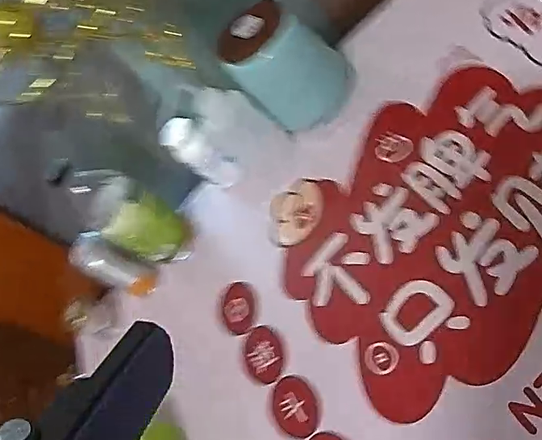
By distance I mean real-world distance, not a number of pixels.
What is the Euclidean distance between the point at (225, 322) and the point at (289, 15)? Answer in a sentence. The point at (289, 15) lies at a distance from the point at (225, 322) of about 0.330 metres.
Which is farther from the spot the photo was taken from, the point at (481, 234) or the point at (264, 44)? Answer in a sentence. Depth comparison of the point at (481, 234) and the point at (264, 44): the farther is the point at (264, 44).
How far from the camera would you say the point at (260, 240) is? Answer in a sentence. The camera sees the point at (260, 240) at a depth of 0.544 metres.
